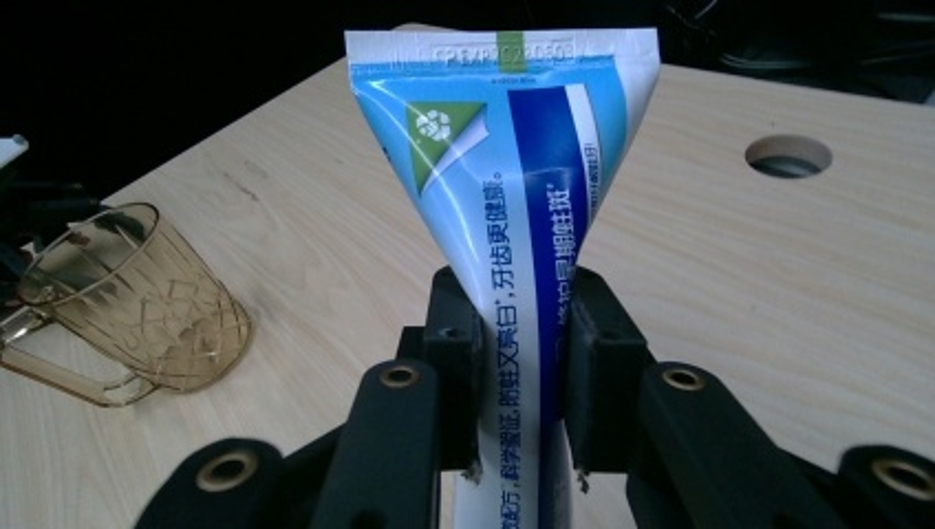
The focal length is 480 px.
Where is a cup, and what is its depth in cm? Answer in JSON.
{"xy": [117, 283], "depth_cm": 24.3}
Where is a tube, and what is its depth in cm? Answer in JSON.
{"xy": [503, 111], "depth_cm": 8.4}
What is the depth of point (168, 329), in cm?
27.8
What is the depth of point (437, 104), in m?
0.08
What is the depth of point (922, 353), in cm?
21.3
